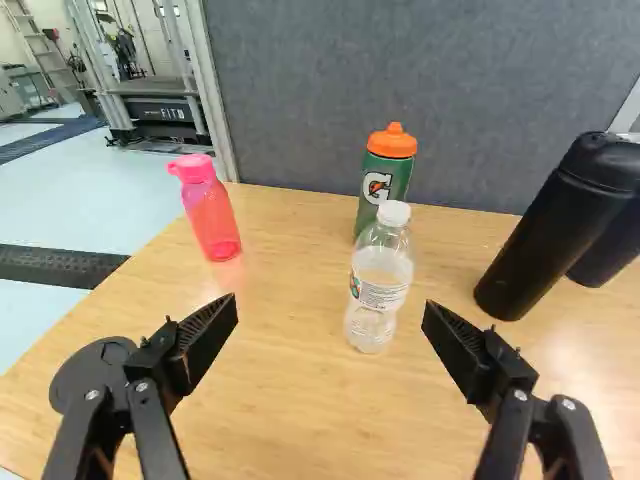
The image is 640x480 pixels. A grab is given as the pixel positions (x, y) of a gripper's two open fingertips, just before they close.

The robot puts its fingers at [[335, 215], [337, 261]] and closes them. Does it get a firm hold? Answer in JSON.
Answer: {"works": false, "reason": "misses"}

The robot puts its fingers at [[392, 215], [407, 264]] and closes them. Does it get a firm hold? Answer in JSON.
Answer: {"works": true}

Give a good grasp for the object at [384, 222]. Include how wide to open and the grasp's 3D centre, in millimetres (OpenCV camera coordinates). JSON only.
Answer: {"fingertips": [[361, 216], [428, 253]], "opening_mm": 78, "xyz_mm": [63, -16, 233]}

